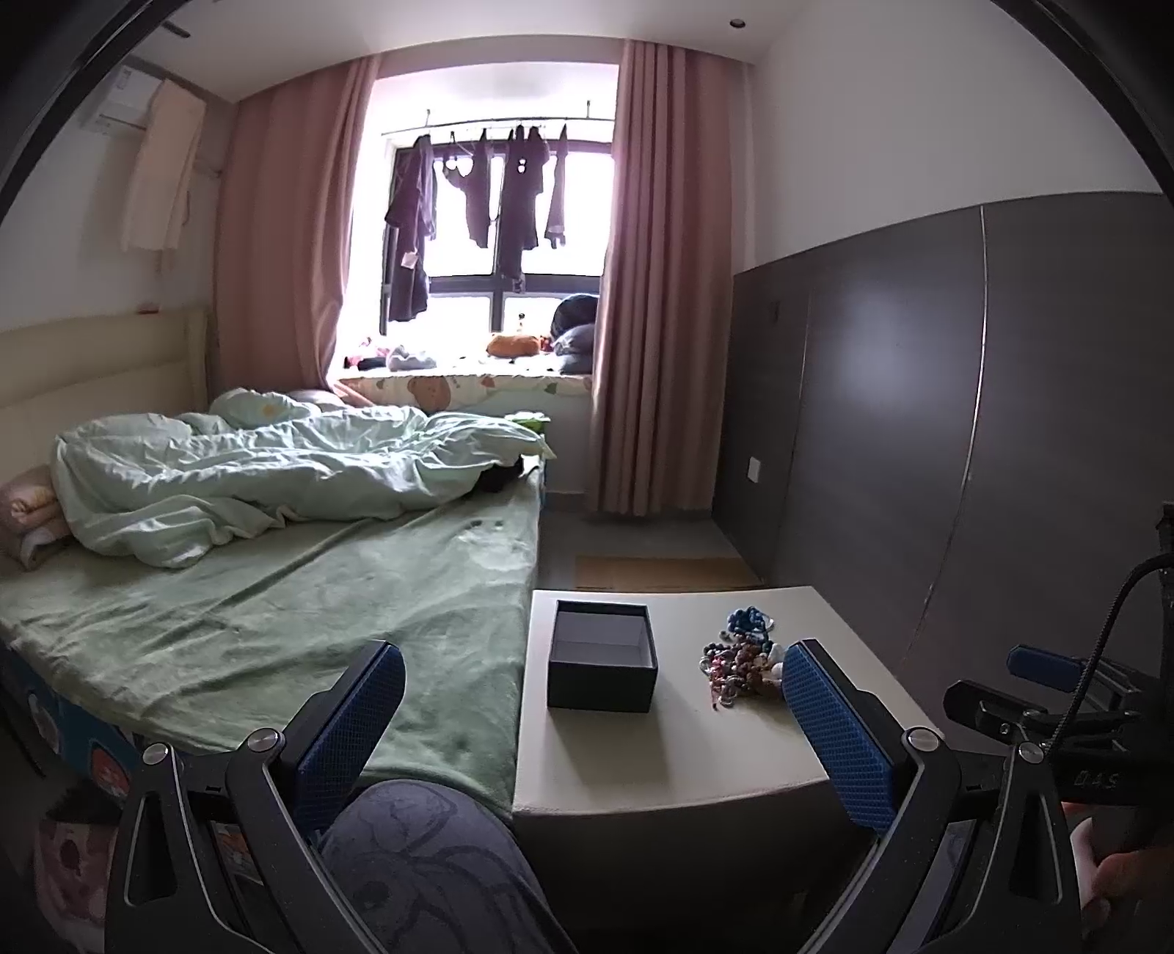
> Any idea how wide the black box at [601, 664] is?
10.6 centimetres.
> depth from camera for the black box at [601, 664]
40.2 centimetres.
